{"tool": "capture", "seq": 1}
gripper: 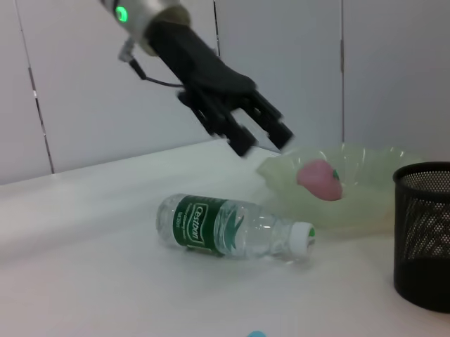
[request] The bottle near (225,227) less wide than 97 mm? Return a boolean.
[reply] True
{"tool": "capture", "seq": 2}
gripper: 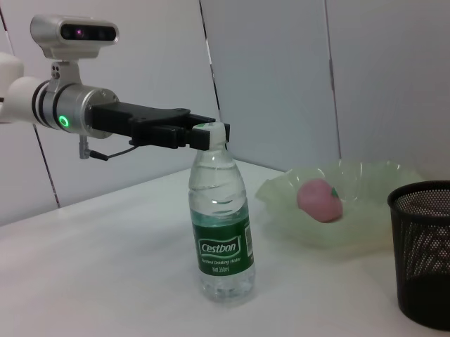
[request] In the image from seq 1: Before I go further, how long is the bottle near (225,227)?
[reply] 180 mm.
